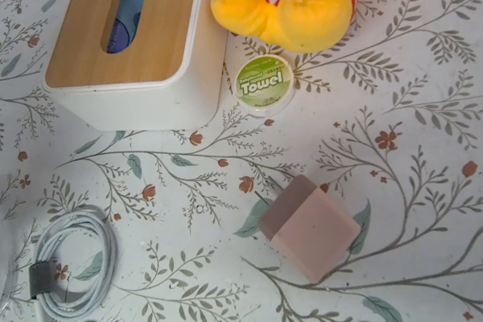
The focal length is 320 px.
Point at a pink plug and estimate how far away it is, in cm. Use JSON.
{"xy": [306, 226], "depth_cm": 18.5}
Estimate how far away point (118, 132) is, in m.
0.284
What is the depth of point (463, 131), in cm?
20.3
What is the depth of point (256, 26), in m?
0.229
